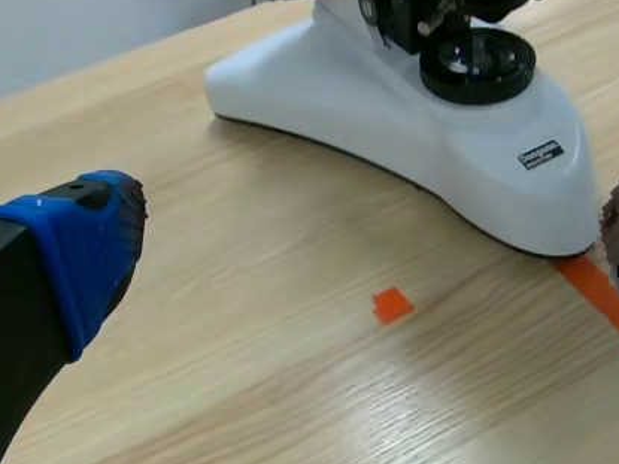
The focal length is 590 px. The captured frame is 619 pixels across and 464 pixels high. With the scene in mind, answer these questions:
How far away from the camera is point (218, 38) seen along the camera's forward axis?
561mm

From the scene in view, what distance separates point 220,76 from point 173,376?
222 millimetres

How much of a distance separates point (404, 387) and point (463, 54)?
0.182 m

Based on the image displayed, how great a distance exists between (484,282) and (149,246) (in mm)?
210

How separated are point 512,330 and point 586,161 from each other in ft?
0.323

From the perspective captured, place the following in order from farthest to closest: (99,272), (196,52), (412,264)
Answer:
1. (196,52)
2. (412,264)
3. (99,272)

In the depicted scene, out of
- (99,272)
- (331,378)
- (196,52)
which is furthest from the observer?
(196,52)

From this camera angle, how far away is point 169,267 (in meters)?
0.370

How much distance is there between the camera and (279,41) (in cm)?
42.1

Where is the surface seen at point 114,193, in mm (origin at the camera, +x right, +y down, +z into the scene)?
(-35, -7, 105)

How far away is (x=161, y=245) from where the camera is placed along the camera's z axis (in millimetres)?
385

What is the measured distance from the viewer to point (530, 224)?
30.7 cm

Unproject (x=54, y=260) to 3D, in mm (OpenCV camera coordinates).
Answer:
(-39, 4, 90)

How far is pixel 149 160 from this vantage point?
448 mm

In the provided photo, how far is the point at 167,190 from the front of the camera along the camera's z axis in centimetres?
42.1

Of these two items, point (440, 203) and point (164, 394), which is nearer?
point (164, 394)

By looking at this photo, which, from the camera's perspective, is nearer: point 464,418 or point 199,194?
point 464,418

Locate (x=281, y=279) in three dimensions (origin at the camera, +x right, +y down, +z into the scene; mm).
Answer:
(-17, 28, 349)

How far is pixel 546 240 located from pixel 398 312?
8.7 cm

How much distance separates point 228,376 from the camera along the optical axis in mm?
312

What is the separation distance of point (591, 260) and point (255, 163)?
0.757 ft

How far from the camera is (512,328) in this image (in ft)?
0.991

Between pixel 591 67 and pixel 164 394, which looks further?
pixel 591 67
